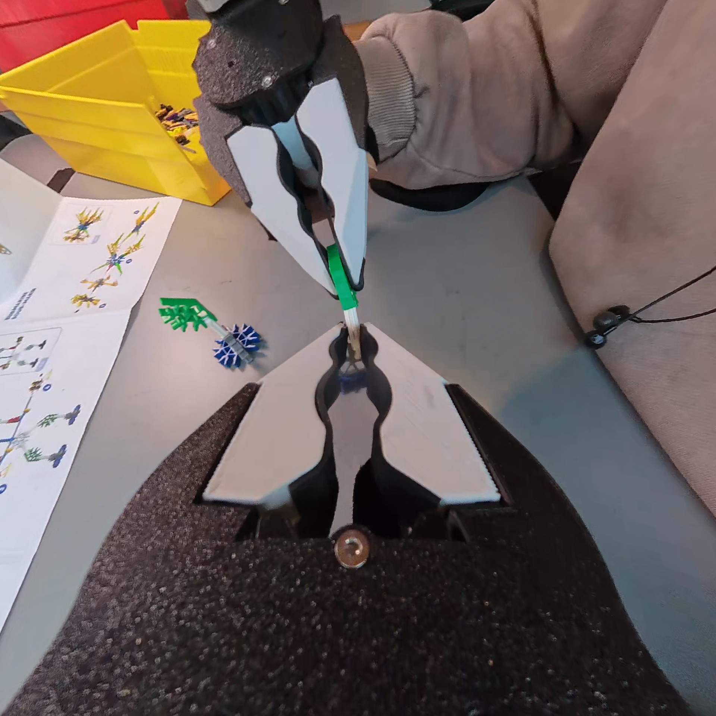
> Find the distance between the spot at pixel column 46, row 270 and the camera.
It's 0.325 metres away.
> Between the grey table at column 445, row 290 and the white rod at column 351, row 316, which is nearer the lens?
The white rod is closer to the camera.
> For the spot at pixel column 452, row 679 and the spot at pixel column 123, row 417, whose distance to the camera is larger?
the spot at pixel column 123, row 417
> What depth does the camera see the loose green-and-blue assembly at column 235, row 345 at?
The loose green-and-blue assembly at column 235, row 345 sits about 0.230 metres away.
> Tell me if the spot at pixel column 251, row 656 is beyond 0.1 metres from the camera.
no
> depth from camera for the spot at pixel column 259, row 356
The camera is 0.241 metres from the spot at pixel column 259, row 356.
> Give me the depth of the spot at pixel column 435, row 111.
About 0.244 metres.
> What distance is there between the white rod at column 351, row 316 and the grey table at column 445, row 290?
The distance is about 0.137 metres.
